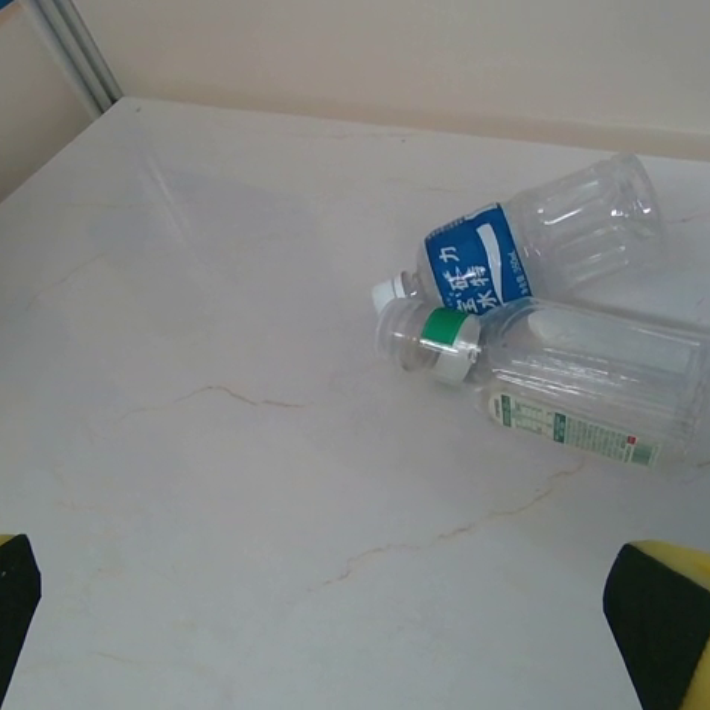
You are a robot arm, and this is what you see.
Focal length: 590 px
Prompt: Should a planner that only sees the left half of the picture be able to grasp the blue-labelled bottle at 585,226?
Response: no

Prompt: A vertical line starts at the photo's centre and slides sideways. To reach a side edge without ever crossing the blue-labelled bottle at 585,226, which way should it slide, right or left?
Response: left

